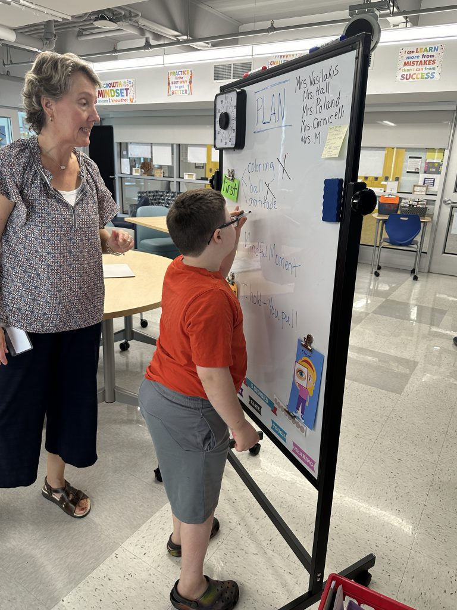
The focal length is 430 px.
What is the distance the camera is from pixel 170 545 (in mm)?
1633

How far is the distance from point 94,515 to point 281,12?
7226mm

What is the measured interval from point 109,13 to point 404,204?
4.82m

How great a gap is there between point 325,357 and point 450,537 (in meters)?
1.24

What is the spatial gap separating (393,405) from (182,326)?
2128mm

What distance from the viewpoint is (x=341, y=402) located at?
1151 mm

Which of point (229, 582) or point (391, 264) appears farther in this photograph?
point (391, 264)

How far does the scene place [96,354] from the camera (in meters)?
1.72

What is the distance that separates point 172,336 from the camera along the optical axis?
47.5 inches

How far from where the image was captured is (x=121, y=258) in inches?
126

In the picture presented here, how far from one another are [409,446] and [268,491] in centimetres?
90

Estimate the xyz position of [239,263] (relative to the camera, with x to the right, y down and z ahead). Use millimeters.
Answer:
(42, -159, 1634)

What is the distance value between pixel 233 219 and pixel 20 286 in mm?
753

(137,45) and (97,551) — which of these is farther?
(137,45)

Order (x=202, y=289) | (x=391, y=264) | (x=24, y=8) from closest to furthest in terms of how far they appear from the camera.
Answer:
(x=202, y=289)
(x=24, y=8)
(x=391, y=264)

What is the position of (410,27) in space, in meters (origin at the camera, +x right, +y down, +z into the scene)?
(1.77, -2.68, 4.12)

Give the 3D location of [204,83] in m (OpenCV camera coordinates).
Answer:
(-0.36, -3.36, 6.47)

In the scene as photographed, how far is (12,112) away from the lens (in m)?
8.87

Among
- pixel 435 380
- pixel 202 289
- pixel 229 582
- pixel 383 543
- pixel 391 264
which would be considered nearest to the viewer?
pixel 202 289

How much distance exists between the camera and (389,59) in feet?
16.8

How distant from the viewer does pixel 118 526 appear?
1775 mm

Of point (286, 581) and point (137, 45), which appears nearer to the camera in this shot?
point (286, 581)

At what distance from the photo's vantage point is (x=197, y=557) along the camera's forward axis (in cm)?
134
